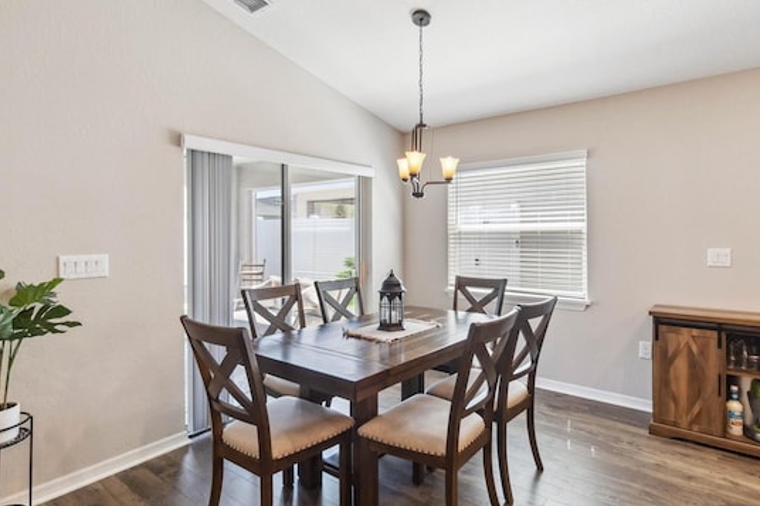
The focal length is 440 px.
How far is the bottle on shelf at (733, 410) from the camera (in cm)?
276.4
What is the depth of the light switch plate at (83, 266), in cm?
243.5
